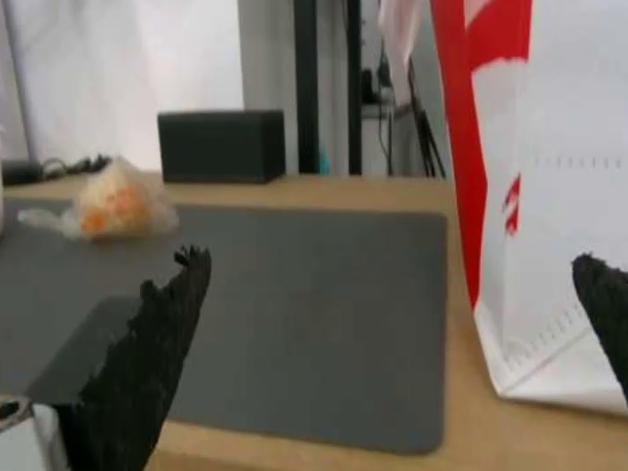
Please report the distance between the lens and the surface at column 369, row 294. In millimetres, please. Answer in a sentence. The surface at column 369, row 294 sits 350 millimetres from the camera.
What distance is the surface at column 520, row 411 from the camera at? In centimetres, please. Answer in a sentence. The estimated depth of the surface at column 520, row 411 from the camera is 21.3 centimetres.
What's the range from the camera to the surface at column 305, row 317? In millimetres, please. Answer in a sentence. The estimated depth of the surface at column 305, row 317 from the camera is 322 millimetres.
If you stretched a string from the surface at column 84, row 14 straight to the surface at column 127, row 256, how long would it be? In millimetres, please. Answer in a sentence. The direct distance between the surface at column 84, row 14 and the surface at column 127, row 256 works out to 684 millimetres.
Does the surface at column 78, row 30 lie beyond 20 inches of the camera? Yes.
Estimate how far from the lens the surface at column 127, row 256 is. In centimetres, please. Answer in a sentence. The surface at column 127, row 256 has a depth from the camera of 47.1 centimetres.
